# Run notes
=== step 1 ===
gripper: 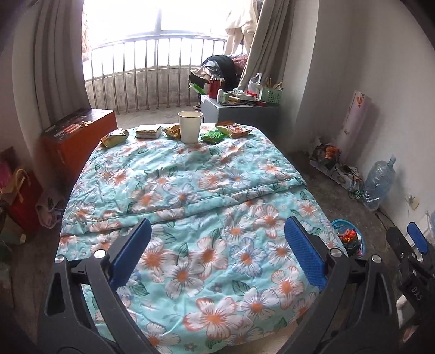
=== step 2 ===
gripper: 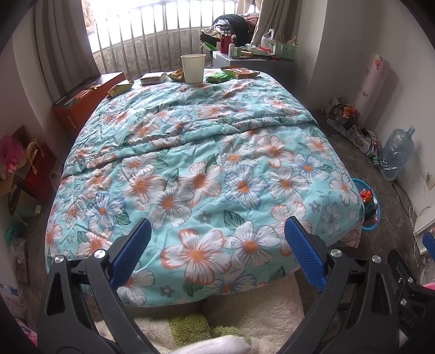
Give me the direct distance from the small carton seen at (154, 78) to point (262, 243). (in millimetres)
approx. 516 millimetres
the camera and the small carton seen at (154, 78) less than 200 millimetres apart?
no
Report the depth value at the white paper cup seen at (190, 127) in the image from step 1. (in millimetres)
approx. 447 millimetres
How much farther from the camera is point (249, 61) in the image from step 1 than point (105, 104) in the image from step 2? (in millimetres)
793 millimetres
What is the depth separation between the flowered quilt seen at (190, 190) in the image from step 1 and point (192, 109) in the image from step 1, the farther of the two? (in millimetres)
approx. 1800 millimetres
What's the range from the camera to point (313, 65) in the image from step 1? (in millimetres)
approx. 949 millimetres
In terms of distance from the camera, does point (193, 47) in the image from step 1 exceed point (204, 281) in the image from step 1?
yes
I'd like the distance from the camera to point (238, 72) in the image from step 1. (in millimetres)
approx. 1464 millimetres
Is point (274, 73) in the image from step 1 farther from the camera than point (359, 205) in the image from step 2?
yes
